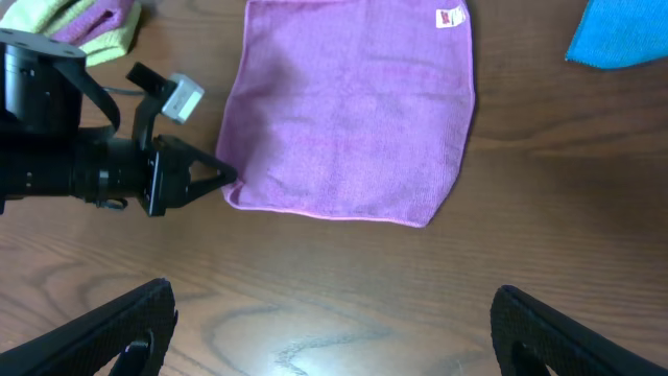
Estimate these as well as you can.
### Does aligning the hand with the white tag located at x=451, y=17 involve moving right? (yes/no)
Yes.

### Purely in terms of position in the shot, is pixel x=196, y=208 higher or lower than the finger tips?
Higher.

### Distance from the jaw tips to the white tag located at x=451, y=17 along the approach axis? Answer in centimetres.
Approximately 35.2 cm.

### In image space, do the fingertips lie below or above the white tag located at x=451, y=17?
Below.

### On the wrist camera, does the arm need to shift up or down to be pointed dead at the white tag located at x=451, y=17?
Up.

